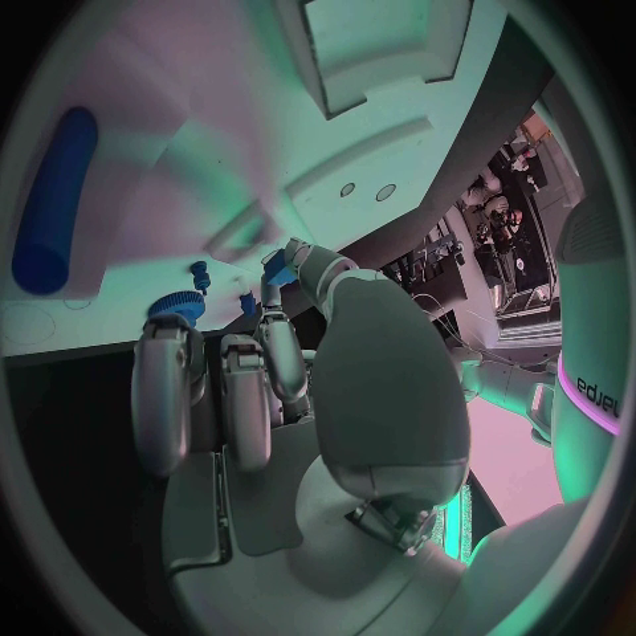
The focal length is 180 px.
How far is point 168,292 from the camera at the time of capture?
129 mm

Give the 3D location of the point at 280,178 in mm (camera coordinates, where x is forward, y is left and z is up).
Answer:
(95, 20, 68)

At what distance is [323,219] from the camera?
14.4cm

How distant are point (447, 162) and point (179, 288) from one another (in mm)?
312

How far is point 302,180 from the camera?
0.334 feet

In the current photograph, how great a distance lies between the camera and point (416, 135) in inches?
3.37

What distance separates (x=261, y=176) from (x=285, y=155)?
0.017 meters

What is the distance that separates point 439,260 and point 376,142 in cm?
142.6

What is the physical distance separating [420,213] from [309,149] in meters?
0.280

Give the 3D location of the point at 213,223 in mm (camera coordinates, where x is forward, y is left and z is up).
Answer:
(99, 64, 49)

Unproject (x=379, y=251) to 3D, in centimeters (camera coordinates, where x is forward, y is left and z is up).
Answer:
(37.6, -15.0, 12.1)

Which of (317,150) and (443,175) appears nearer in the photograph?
(317,150)

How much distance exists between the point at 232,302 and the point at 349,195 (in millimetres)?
191

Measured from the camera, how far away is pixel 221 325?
305 mm

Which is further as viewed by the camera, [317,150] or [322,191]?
[322,191]

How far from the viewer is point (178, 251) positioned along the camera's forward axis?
99 millimetres

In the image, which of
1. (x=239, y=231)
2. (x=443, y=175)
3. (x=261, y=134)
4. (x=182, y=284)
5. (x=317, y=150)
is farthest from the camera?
(x=443, y=175)

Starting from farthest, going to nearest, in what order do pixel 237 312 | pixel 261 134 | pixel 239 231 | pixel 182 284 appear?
pixel 237 312 → pixel 182 284 → pixel 239 231 → pixel 261 134

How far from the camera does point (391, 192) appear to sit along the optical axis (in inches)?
5.75

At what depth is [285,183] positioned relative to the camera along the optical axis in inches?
3.96

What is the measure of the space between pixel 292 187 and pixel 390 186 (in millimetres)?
92

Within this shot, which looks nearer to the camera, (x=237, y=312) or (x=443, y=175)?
(x=443, y=175)

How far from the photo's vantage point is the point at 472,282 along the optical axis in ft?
6.207
